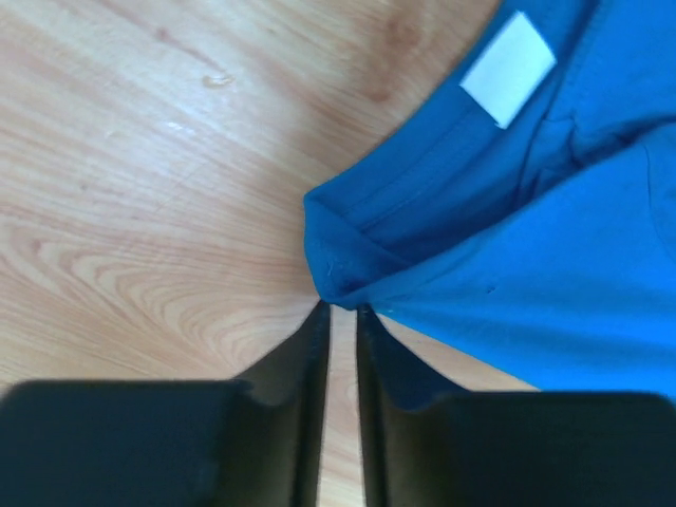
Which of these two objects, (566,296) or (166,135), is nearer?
(166,135)

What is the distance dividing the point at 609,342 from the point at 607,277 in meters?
0.032

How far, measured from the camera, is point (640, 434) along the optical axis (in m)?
0.031

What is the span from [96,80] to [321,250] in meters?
0.085

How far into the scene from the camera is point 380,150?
137 millimetres

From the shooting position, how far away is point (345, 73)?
128mm

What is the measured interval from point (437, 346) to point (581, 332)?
0.189 feet

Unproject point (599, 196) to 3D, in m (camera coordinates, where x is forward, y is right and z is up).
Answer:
(0.143, 0.089, 0.021)

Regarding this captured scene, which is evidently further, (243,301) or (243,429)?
(243,301)

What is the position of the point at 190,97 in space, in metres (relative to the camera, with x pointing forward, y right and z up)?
(0.125, -0.047, 0.049)

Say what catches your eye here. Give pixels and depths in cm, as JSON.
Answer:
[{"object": "shirt", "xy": [549, 264], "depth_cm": 15.2}]

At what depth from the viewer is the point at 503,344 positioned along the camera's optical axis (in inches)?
6.45

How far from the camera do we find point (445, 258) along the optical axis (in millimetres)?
145

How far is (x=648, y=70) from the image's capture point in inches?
5.22

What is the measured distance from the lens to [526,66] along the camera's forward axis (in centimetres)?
12.8

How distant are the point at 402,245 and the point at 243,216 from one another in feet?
0.184

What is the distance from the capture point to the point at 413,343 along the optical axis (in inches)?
6.79
